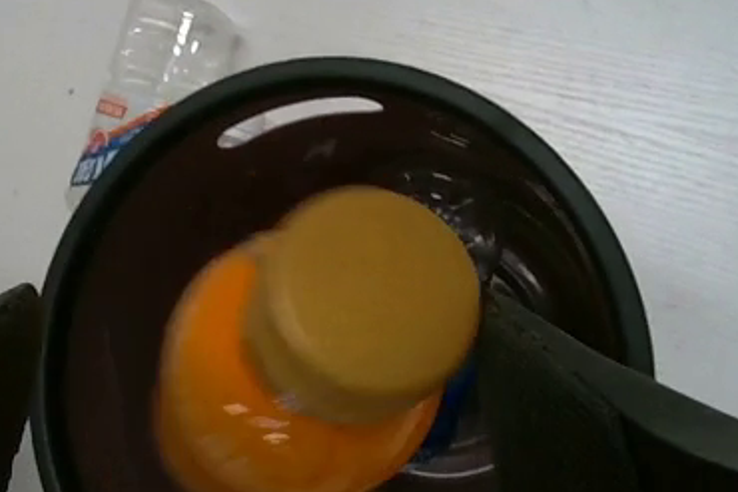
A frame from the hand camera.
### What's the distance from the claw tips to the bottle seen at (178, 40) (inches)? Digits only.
14.8

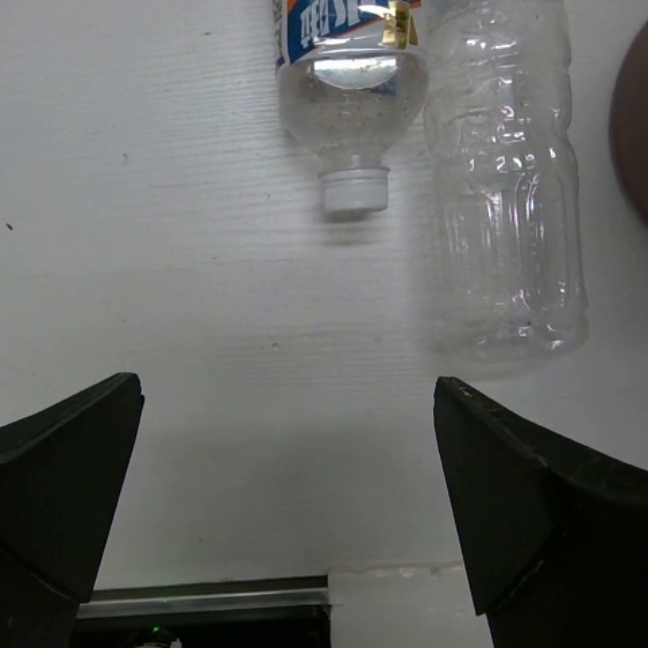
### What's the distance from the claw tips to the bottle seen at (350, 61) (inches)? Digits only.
5.4

